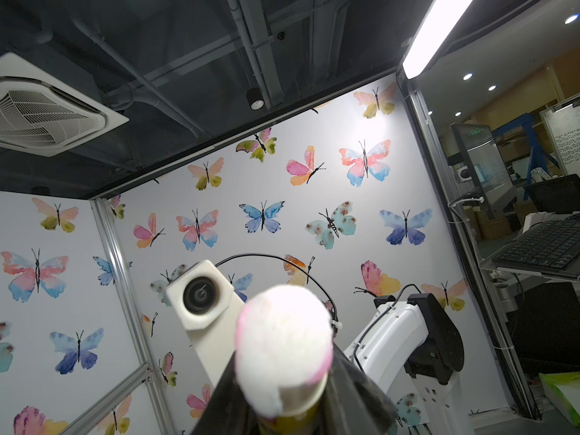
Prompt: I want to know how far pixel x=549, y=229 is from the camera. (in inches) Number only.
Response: 29.3

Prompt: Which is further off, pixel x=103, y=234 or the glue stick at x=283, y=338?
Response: pixel x=103, y=234

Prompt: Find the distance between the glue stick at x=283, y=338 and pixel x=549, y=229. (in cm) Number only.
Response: 102.2

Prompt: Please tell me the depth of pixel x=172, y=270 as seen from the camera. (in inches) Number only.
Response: 31.3

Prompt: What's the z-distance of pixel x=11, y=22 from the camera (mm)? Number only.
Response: 1642

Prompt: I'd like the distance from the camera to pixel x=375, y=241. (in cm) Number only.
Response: 74.5

